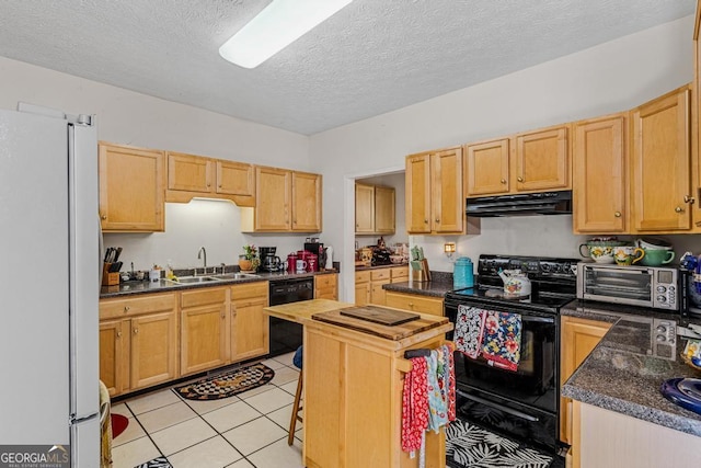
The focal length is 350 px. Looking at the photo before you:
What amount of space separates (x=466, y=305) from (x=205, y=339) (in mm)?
2491

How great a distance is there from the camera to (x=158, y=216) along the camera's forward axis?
11.3 feet

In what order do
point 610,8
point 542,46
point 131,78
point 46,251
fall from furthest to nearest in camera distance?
point 131,78, point 542,46, point 610,8, point 46,251

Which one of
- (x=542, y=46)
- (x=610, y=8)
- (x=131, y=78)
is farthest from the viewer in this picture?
(x=131, y=78)

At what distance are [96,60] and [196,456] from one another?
3.13 meters

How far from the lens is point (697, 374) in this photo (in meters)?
1.18

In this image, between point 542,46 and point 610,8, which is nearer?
point 610,8

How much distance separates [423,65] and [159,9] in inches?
77.6

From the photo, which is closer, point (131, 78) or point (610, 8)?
point (610, 8)

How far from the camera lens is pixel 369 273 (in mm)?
5383

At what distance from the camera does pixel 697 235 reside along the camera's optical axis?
2.23m

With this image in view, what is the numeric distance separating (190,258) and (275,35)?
2.69 m

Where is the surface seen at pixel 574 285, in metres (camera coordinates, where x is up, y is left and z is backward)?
(-0.39, -1.68, -2.62)

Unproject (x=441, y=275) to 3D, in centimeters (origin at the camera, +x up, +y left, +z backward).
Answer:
(-42, -93, -355)

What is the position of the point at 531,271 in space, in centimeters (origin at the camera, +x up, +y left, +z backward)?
(-31, -149, -288)

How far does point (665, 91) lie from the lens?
2.35m

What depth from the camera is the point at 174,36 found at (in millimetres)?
2512

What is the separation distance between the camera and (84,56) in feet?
9.22

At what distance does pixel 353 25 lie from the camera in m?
2.39

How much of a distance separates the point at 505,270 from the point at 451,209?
0.69 m

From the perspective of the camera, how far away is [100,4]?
2.17 meters

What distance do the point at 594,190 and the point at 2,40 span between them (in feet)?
14.4

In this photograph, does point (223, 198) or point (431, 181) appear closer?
point (431, 181)
